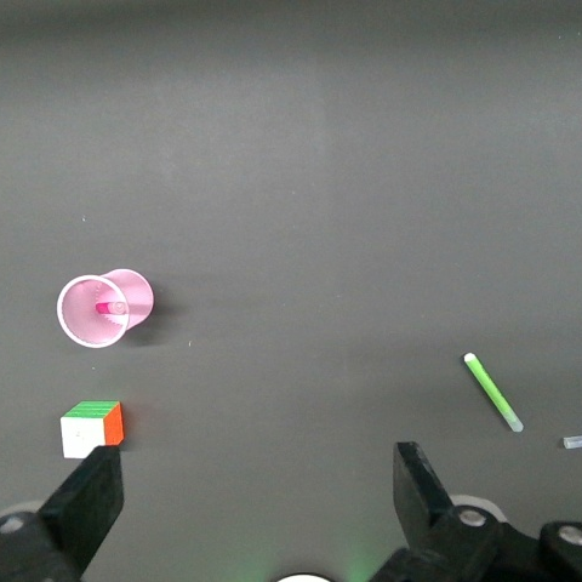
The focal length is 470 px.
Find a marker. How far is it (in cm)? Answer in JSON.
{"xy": [469, 358], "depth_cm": 63.5}
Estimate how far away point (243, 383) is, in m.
0.672
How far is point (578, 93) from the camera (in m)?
0.577
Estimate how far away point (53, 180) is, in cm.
64.0
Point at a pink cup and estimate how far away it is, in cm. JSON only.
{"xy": [92, 297], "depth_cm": 62.8}
